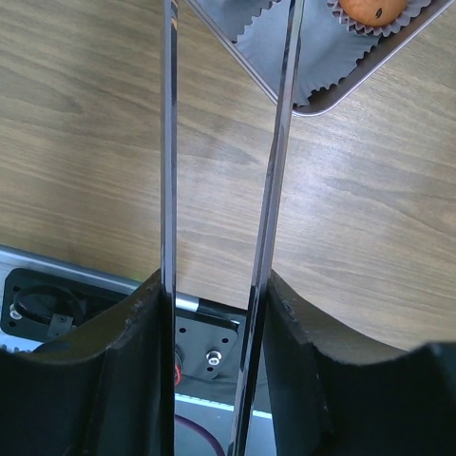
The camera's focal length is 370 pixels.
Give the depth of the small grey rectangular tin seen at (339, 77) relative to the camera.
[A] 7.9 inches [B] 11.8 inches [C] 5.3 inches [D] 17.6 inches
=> A
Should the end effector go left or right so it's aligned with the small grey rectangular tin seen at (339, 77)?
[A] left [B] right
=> B
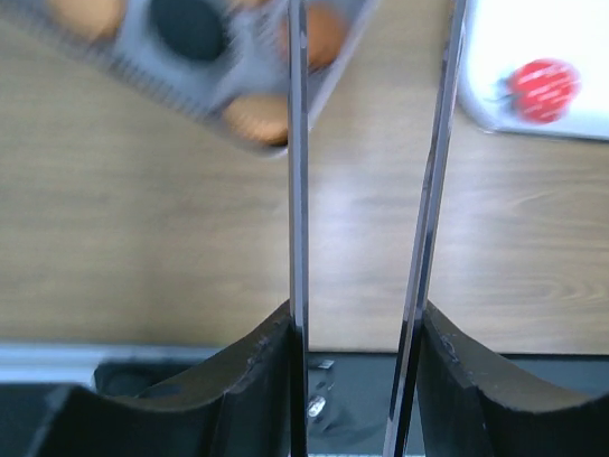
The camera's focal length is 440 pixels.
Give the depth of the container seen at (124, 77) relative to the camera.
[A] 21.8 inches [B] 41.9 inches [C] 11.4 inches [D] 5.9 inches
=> C
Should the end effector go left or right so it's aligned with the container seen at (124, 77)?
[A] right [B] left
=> B
